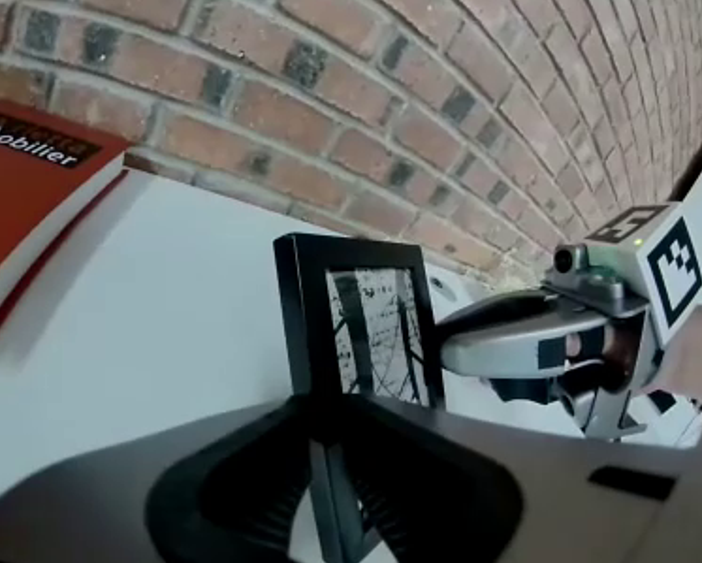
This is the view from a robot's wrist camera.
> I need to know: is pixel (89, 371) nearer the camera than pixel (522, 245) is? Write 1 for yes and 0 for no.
1
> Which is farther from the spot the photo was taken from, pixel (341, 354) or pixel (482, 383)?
Pixel (482, 383) lies farther out.
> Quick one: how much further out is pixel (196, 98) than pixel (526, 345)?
Pixel (196, 98) is farther by 64 mm.
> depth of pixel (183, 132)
Roughly 238 mm from the viewpoint.
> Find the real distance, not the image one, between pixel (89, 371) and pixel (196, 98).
254 mm
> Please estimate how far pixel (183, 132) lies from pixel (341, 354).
Just about 275 mm.
